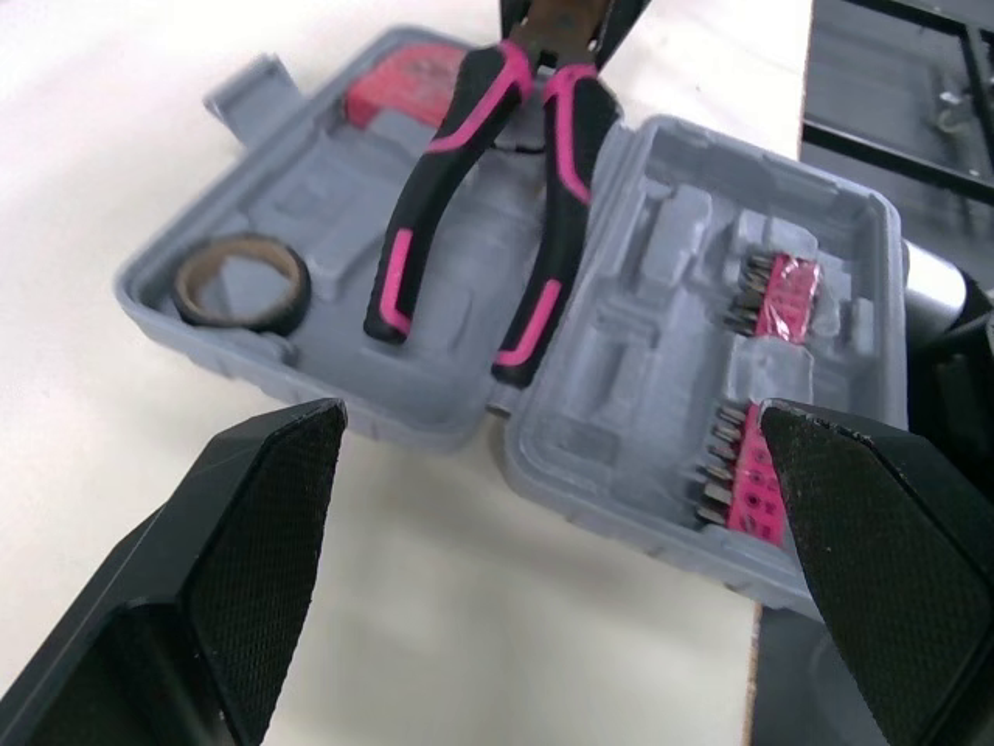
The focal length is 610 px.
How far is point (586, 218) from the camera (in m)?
0.175
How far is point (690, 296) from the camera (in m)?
0.226
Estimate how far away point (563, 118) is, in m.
0.175
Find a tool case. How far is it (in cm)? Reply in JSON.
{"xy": [609, 431], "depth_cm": 18.9}
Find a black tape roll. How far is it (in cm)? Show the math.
Position in the image: (208, 255)
Edges: (176, 274), (310, 288)
Apparent size = sqrt((310 - 176)^2 + (288 - 274)^2) = 135 px
Actual size ≈ 4.3 cm
Distance = focal length * actual size / apparent size = 610 * 4.3 / 135 = 19.4 cm
